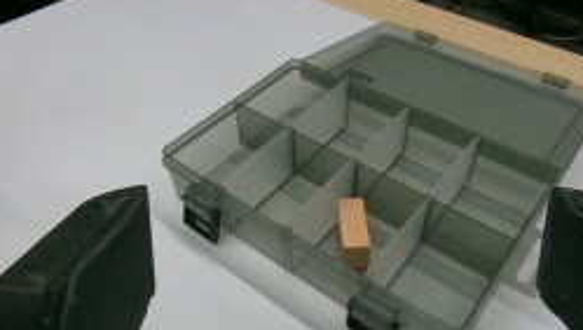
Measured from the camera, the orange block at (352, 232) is 27.5 centimeters away.
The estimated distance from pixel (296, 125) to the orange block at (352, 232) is 8.5 centimeters.
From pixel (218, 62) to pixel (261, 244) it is 21.7 centimeters.
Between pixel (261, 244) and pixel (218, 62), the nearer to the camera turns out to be pixel (261, 244).
